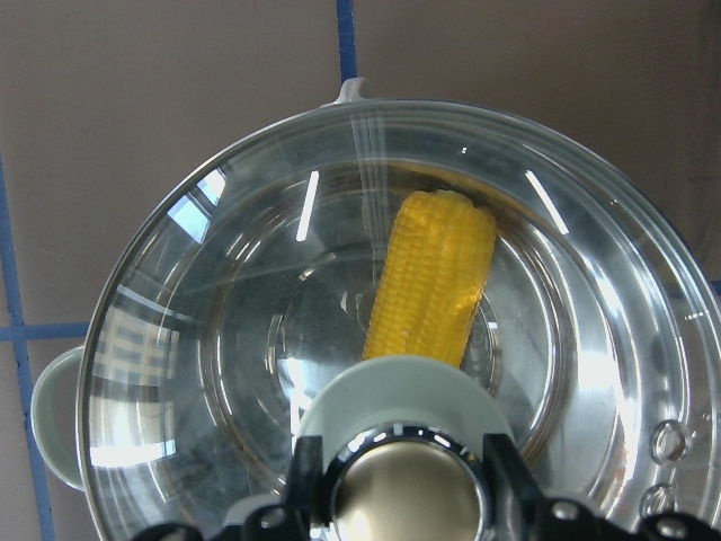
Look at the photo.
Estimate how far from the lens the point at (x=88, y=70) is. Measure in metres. 0.334 metres
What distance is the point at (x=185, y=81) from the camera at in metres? 0.331 metres
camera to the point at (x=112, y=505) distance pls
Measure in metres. 0.204 metres
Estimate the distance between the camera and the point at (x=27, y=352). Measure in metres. 0.359 metres
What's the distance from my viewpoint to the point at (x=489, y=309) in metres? 0.297 metres
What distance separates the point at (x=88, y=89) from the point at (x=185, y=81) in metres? 0.065 metres
